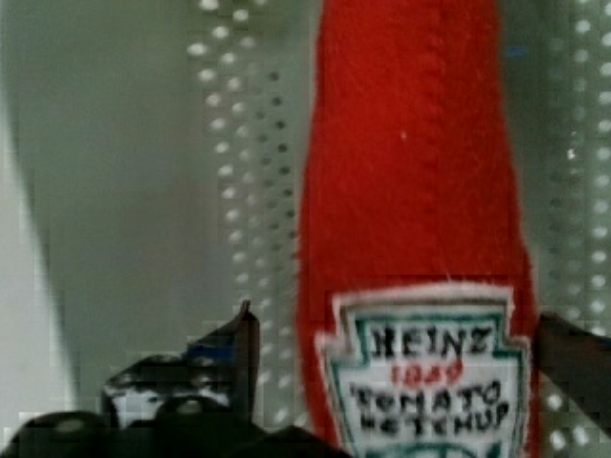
The depth of point (472, 252) is 0.144 metres.
For point (476, 159) versus point (188, 382), the deeper object is point (476, 159).
Measured from the camera, point (405, 416) is 0.147 metres away.
Along the camera's viewing axis, point (428, 321) is 0.145 metres out.
The estimated depth of point (463, 136) from the camera is 0.145 metres.
In this image, the depth of point (419, 313) is roughly 0.144 metres.
